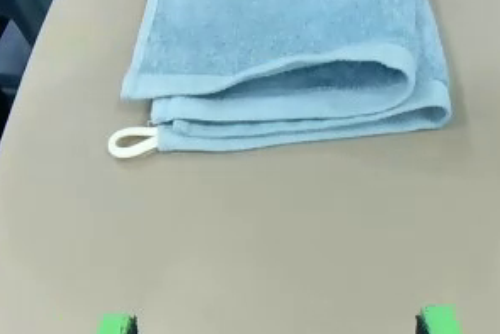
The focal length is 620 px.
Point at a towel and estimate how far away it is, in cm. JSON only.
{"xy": [288, 31], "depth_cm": 39.0}
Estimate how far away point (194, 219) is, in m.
0.34
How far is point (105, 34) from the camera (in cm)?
41.2
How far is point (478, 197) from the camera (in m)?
0.33
